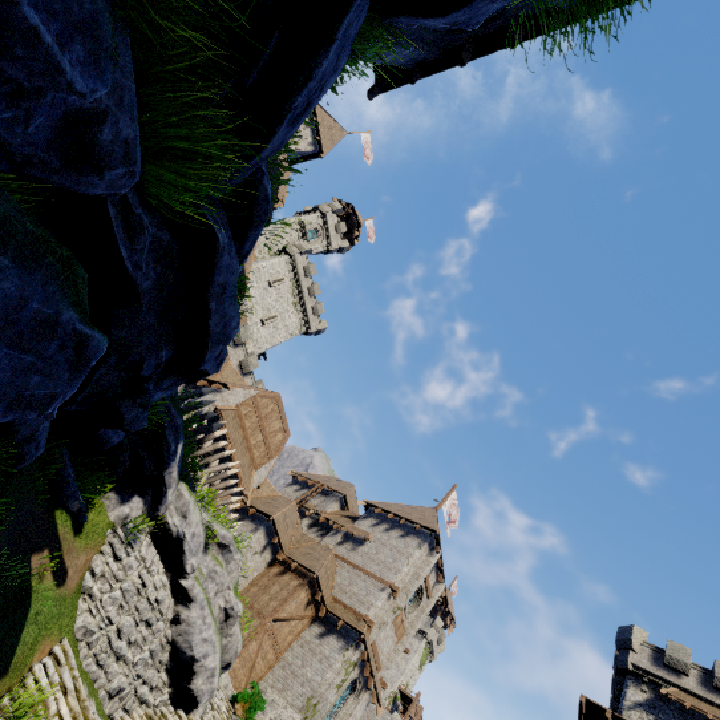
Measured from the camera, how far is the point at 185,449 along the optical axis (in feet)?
40.2

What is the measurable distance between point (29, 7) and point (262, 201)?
14.6 ft

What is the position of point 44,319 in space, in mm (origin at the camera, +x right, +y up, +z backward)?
(-2001, 255, -2632)

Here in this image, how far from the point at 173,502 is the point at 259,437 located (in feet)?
42.8

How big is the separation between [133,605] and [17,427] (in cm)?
844

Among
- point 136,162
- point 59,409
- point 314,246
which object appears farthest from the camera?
point 314,246

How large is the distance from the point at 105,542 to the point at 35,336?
10282mm

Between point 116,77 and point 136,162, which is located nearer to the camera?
point 116,77

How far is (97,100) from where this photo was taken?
8.92ft

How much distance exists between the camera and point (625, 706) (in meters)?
27.2

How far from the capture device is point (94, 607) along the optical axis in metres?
10.4

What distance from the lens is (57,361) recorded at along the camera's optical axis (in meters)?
2.90

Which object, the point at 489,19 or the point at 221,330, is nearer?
the point at 221,330

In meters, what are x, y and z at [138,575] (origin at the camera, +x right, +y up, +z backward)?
(-6.01, -5.86, -11.25)

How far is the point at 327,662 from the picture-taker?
77.8 ft

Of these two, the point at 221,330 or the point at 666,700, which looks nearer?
the point at 221,330

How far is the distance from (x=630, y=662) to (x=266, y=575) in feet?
82.9

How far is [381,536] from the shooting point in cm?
3189

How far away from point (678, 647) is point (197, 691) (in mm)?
32006

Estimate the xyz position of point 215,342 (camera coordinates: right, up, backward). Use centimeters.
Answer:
(-215, 26, -626)

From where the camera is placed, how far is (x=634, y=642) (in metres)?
29.8

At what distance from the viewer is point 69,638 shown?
956 centimetres

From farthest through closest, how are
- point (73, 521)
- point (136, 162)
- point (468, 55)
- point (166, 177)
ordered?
point (468, 55) > point (73, 521) > point (166, 177) > point (136, 162)
